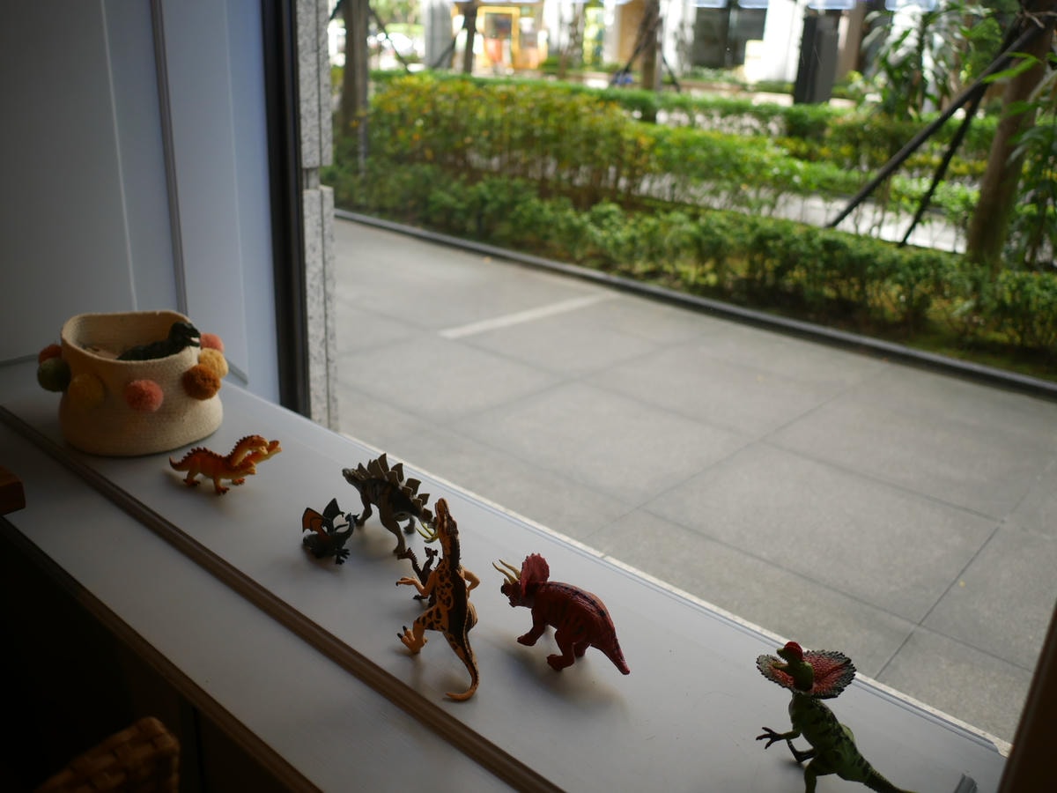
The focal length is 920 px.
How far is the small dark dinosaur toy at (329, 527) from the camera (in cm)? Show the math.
Edge pixels: (336, 498), (336, 564)
Real span ≈ 7.2 cm
Span in pixels = 564 - 498 = 66 px
Distance from the camera = focal length · real span / span in pixels = 920 · 7.2 / 66 = 100.4 cm
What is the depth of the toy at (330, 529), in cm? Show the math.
Edge pixels: (336, 498), (336, 564)
Real span ≈ 7.2 cm
Span in pixels = 564 - 498 = 66 px
Distance from the camera = focal length · real span / span in pixels = 920 · 7.2 / 66 = 100.4 cm
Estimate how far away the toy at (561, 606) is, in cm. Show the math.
Edge pixels: (493, 562), (629, 674)
Real span ≈ 16.3 cm
Span in pixels = √((629 - 493)² + (674 - 562)²) = 176 px
Distance from the camera = focal length · real span / span in pixels = 920 · 16.3 / 176 = 85.2 cm
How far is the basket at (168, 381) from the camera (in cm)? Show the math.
Edge pixels: (59, 401), (222, 402)
Real span ≈ 22.8 cm
Span in pixels = √((222 - 59)² + (402 - 401)²) = 163 px
Distance from the camera = focal length · real span / span in pixels = 920 · 22.8 / 163 = 128.7 cm
